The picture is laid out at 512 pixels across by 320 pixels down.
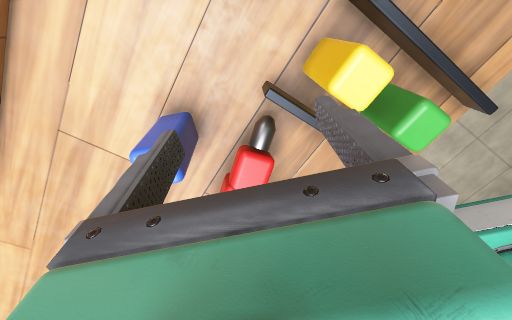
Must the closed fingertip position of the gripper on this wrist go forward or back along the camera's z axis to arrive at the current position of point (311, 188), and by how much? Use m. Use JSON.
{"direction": "back", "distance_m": 0.114}

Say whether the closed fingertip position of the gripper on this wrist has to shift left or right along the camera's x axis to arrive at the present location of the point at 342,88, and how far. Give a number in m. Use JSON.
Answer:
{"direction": "right", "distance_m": 0.095}

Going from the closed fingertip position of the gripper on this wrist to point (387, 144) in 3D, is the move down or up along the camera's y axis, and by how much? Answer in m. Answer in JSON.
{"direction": "down", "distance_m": 0.019}

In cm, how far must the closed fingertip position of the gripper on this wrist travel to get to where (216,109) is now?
20.0

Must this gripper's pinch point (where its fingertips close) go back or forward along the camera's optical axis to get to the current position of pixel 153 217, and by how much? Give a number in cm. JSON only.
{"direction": "back", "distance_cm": 10.9}

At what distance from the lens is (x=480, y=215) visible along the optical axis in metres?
0.441

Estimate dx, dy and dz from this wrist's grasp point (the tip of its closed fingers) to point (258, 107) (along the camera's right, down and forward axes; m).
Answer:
(0.012, -0.059, 0.186)

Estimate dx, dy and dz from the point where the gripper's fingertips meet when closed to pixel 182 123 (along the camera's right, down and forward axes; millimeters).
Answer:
(-96, -25, 138)

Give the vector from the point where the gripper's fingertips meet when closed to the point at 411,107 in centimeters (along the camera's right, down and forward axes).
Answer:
(18.2, -3.3, 7.3)

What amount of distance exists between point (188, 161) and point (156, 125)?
0.240 feet

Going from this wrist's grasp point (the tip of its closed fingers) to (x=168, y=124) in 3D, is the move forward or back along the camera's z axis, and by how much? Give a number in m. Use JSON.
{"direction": "forward", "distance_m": 0.135}

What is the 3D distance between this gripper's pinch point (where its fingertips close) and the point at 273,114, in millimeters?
203

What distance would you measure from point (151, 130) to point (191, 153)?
2.38 inches

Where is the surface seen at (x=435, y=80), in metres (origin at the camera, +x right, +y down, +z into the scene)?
(0.285, -0.126, 0.363)

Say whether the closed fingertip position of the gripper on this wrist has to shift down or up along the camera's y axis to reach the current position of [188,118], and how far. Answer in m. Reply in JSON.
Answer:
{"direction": "up", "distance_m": 0.036}

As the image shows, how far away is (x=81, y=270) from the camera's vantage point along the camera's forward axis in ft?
0.201

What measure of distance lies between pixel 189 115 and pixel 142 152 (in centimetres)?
11.5

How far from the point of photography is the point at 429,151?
1.452m

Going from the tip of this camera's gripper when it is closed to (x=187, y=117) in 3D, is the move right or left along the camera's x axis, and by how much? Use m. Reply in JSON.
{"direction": "left", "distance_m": 0.096}

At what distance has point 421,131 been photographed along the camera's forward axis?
26.1 centimetres
